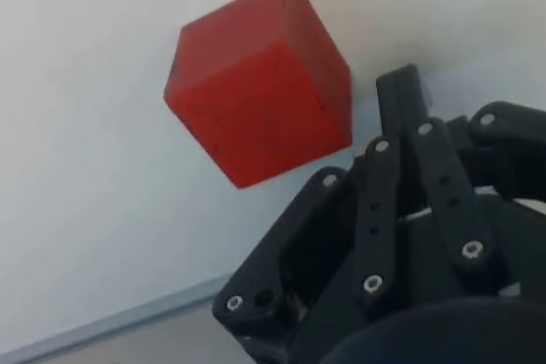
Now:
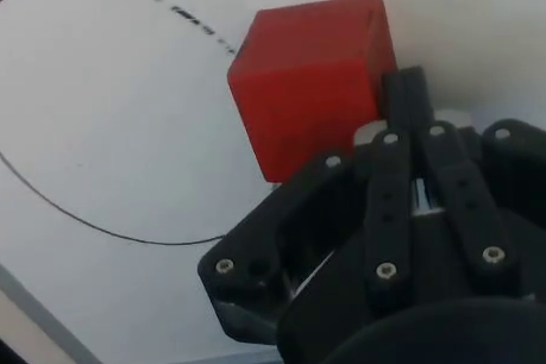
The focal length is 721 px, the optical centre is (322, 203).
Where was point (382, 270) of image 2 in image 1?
moved
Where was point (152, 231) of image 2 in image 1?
out of view
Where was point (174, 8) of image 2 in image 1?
out of view
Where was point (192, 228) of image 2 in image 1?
out of view
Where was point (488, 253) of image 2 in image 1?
moved
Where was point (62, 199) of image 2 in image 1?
out of view
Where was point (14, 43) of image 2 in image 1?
out of view
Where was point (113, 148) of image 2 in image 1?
out of view
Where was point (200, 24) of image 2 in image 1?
out of view
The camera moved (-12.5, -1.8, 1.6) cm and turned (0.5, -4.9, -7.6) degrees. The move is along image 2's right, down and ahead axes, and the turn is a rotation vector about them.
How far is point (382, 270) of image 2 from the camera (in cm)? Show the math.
In image 1: it moved, so can't triangulate
Estimated depth ≈ 14.9 cm
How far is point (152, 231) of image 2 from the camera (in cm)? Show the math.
In image 1: out of view, so can't triangulate
Estimated depth ≈ 38.8 cm
